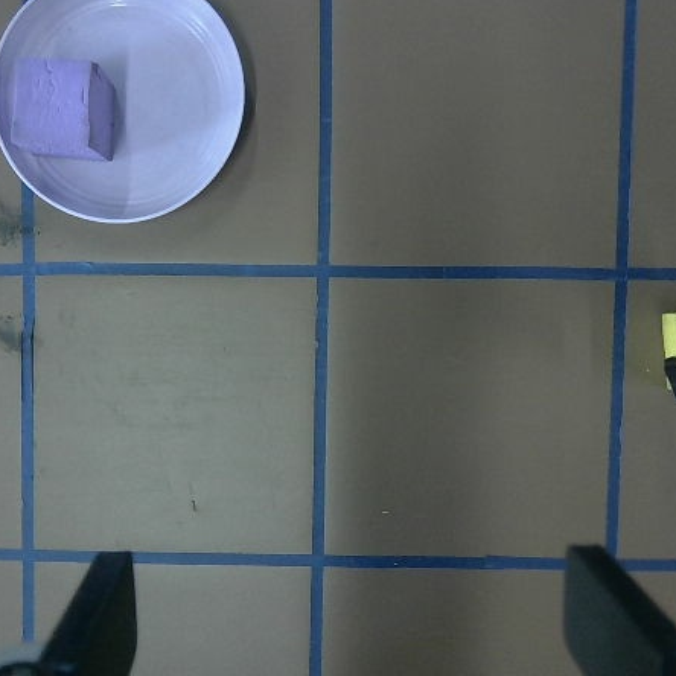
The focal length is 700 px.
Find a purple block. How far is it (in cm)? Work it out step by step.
Position in the image: (63, 96)
Edges: (14, 106), (113, 111)
Size in the image = √((113 - 14)² + (111 - 106)²) = 99 px
Actual size ≈ 7.3 cm
Distance = focal length × actual size / size in the image = 700 × 7.3 / 99 = 51.6 cm
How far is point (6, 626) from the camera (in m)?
0.587
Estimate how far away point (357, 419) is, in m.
0.576
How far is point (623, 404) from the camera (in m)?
0.572
